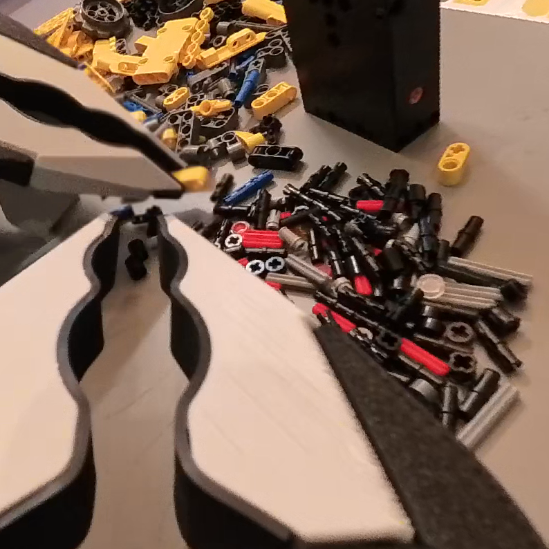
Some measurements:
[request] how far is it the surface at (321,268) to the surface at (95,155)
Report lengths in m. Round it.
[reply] 0.10 m or so.
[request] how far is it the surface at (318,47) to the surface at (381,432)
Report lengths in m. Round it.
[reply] 0.19 m or so.
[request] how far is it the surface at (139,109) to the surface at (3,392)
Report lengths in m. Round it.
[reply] 0.26 m or so.
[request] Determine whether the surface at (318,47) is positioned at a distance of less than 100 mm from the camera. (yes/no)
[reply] no
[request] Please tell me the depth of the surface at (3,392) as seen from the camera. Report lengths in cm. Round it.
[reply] 8 cm from the camera.
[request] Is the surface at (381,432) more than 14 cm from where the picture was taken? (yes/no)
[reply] no
